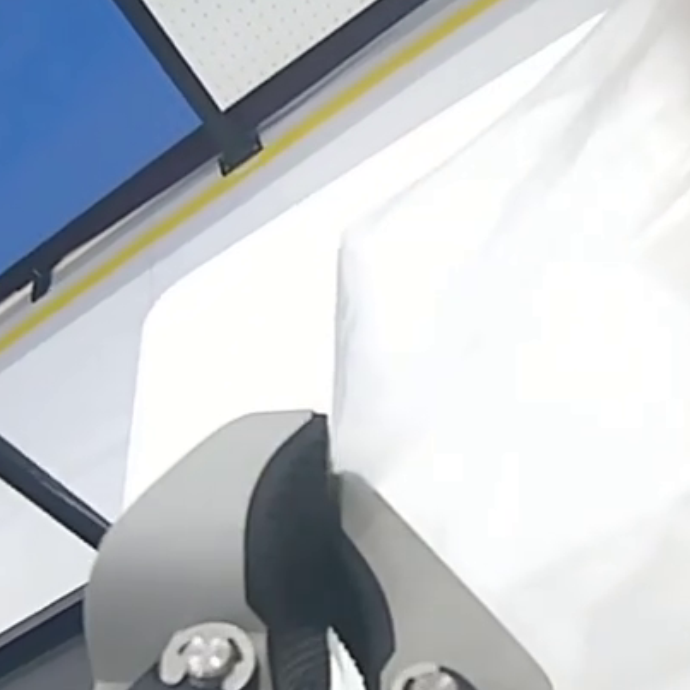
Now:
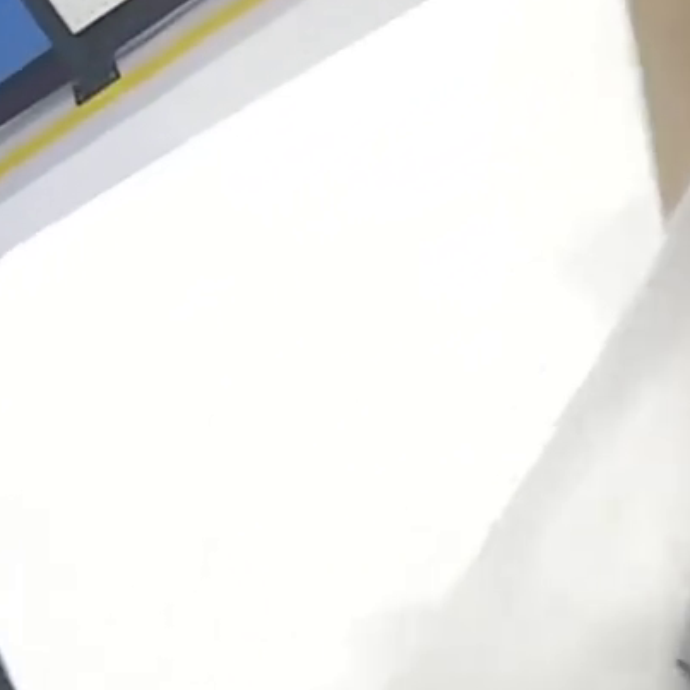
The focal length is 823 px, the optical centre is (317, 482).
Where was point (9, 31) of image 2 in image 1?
[164, 111]
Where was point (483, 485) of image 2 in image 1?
[572, 441]
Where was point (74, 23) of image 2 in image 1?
[222, 101]
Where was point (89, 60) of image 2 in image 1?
[235, 135]
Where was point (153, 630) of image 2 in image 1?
hidden
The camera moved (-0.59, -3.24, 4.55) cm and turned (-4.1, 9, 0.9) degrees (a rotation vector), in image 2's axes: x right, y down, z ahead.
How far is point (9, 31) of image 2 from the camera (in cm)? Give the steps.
In image 1: (164, 111)
Lens distortion: too large to triangulate
Depth by eye ≈ 198.2 cm
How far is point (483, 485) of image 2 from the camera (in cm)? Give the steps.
In image 1: (572, 441)
Lens distortion: small
Corrected for the turn = (572, 441) rotated by (4.1, -9, -0.9) degrees = (436, 381)
Disparity in y = 381 - 485 = -104 px
Pixels from centre = 381 - 482 = -101 px
Depth = (focal length · move down - pixels from centre · move ahead) / disparity = (823 · (-3.24) - (-101) · 4.55) / (-104) = (-2666.52 - (-459.55)) / (-104) = -2206.97 / (-104) = 21.2 cm
